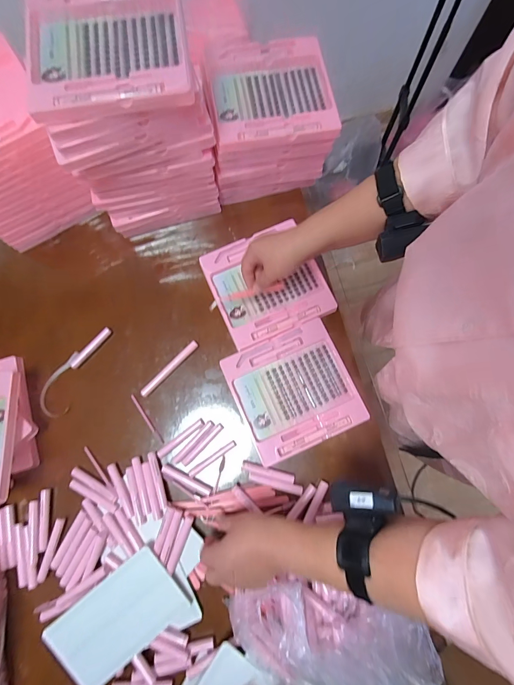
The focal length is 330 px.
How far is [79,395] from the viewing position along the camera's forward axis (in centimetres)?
57.4

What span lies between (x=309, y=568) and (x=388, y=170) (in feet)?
1.529

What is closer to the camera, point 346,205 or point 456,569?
point 456,569

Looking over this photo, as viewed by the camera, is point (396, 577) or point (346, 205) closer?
point (396, 577)

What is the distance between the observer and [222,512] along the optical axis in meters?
0.528

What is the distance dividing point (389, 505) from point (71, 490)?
0.480 m

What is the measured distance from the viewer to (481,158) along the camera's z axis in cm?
30.8

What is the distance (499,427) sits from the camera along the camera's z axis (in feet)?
0.819

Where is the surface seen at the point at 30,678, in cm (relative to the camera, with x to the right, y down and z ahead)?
(-33.8, 50.2, 51.2)

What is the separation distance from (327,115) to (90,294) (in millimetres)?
541

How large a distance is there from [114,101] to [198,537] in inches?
23.74

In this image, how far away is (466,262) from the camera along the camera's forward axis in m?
0.282

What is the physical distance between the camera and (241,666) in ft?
1.589

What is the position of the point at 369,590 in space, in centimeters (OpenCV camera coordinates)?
(11.2, 24.5, 33.5)

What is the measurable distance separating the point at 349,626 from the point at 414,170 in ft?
1.857

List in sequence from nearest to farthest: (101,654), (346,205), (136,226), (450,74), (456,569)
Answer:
1. (456,569)
2. (346,205)
3. (101,654)
4. (136,226)
5. (450,74)

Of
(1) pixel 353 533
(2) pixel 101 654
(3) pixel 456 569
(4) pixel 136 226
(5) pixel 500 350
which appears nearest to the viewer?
(5) pixel 500 350

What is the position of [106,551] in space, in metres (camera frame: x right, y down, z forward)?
(-0.230, 0.317, 0.517)

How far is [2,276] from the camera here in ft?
2.139

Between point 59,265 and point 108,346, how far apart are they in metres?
0.218

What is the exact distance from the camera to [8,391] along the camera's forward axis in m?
0.532

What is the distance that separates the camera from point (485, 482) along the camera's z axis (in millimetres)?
281
